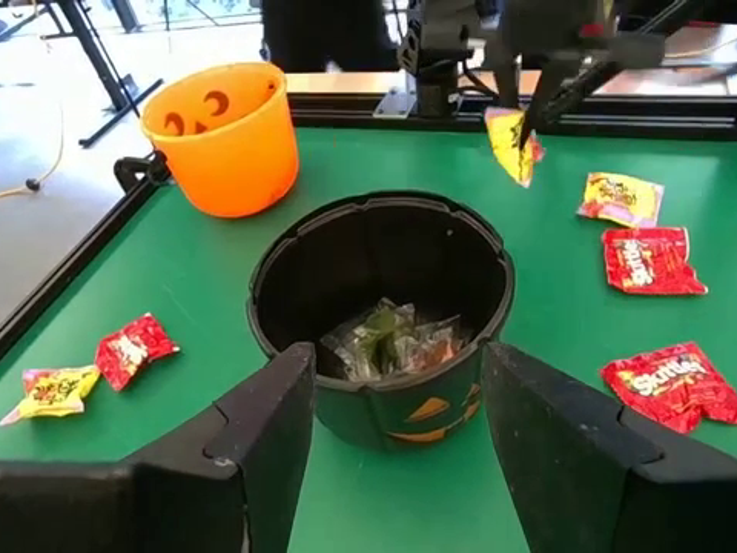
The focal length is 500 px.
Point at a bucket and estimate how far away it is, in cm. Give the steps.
Location: (226, 171)
Edge pixels: (163, 153), (292, 131)
Size in pixels = √((292 - 163)² + (153 - 131)²) = 131 px
Physical size ≈ 14.7 cm
Depth = focal length · physical size / size in pixels = 500 · 14.7 / 131 = 56.1 cm
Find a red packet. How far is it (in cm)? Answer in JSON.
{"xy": [129, 347], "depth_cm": 49.3}
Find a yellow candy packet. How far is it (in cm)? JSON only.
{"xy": [54, 386], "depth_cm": 47.0}
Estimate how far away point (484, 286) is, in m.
0.361
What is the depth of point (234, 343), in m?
0.487
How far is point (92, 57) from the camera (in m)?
2.745
